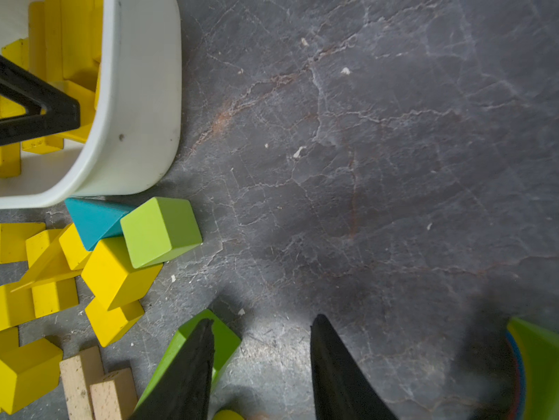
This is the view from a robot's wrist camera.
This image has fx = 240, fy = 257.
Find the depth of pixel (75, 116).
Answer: Maybe 5.2 inches.
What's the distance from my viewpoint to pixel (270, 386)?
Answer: Somewhere near 5.4 inches.
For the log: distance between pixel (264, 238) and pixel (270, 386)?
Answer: Roughly 3.1 inches.
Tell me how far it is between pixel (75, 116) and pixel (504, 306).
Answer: My estimate is 9.5 inches.
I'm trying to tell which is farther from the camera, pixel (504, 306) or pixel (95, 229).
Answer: Pixel (95, 229).
